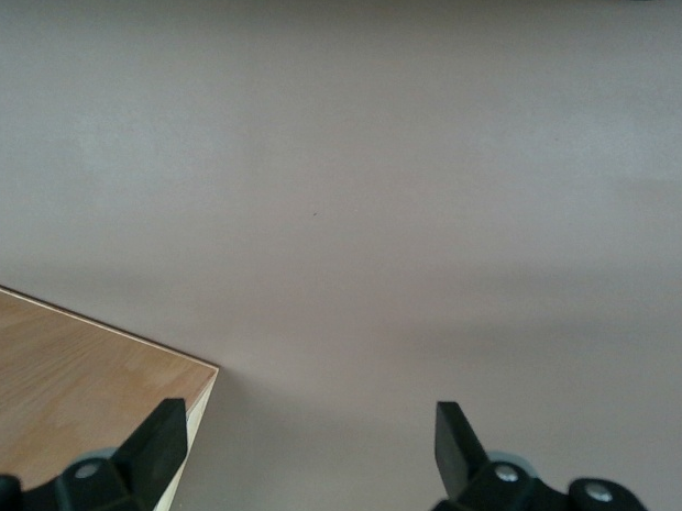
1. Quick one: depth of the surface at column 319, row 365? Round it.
61 centimeters
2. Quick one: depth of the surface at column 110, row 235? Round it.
58 centimeters
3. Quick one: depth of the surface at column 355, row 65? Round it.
53 centimeters
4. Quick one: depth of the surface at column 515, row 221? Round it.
56 centimeters
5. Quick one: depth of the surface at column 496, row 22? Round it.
52 centimeters
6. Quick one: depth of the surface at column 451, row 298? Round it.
58 centimeters
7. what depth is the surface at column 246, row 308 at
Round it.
60 centimeters
